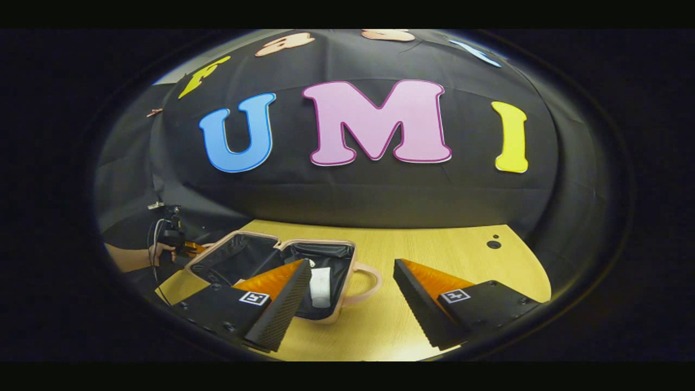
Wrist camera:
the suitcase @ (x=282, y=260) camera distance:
43.2 centimetres
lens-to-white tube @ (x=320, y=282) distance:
37.1 centimetres
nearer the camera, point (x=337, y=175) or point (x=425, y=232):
point (x=337, y=175)
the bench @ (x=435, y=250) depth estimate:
45.5 centimetres
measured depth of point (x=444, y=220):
51.2 centimetres
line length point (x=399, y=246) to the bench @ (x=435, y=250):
11.3 centimetres
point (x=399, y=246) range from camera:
49.7 centimetres
